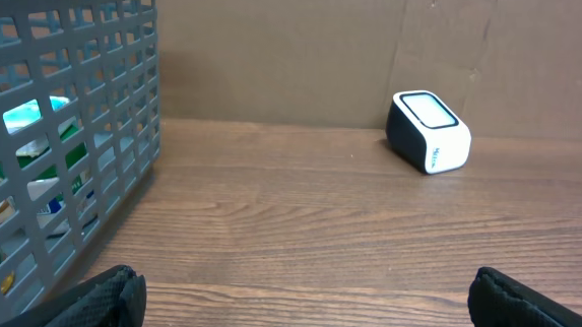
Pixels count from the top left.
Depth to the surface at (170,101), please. About 0.621 meters.
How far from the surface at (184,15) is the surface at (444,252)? About 0.522 meters.
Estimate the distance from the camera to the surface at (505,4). About 0.521 meters.
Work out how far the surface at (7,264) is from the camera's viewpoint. About 0.193 meters.
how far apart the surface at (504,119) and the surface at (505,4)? About 0.204 meters.
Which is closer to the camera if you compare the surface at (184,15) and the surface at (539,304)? The surface at (539,304).
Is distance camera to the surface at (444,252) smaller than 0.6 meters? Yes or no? Yes.
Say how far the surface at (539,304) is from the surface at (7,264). About 0.253 meters.
